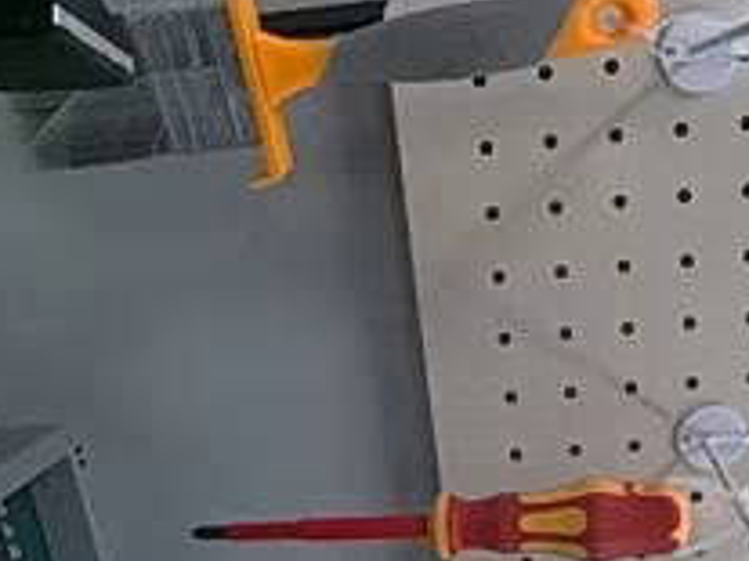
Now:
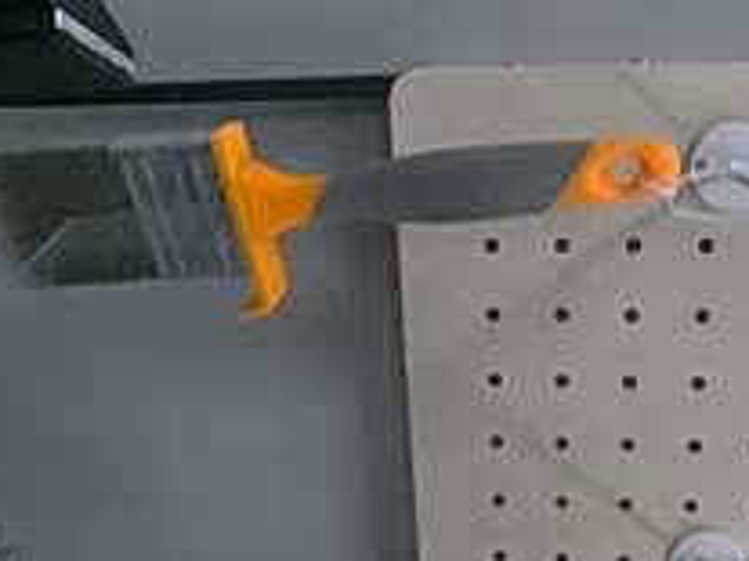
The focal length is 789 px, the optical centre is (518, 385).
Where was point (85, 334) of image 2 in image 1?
[99, 286]
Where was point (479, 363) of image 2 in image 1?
[482, 263]
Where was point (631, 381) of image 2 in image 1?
[625, 266]
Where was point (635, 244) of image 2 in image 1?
[616, 134]
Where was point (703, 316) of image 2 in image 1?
[685, 196]
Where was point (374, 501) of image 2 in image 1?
[388, 425]
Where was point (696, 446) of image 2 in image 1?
[691, 323]
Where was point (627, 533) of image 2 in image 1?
[635, 417]
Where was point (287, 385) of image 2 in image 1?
[298, 316]
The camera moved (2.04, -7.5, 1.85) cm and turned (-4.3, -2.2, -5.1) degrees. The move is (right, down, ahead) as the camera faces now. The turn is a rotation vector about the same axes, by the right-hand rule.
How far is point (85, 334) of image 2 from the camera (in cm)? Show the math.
Same point in image 1: (99, 286)
Lens distortion: small
Corrected for the turn = (99, 286) rotated by (4.3, 2.2, 5.1) degrees = (144, 192)
Parallax in y = 192 − 334 = -142 px
Pixels from centre = 192 − 385 = -193 px
Depth = (focal length × move down − pixels from centre × move ahead) / parallax = (789 × (-7.5) − (-193) × 1.85) / (-142) = (-5917.5 − (-357.05)) / (-142) = -5560.45 / (-142) = 39.2 cm
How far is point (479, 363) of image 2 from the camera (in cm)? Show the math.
Same point in image 1: (482, 263)
Lens distortion: small
Corrected for the turn = (482, 263) rotated by (4.3, 2.2, 5.1) degrees = (526, 200)
Parallax in y = 200 − 363 = -163 px
Pixels from centre = 200 − 385 = -185 px
Depth = (focal length × move down − pixels from centre × move ahead) / parallax = (789 × (-7.5) − (-185) × 1.85) / (-163) = (-5917.5 − (-342.25)) / (-163) = -5575.25 / (-163) = 34.2 cm
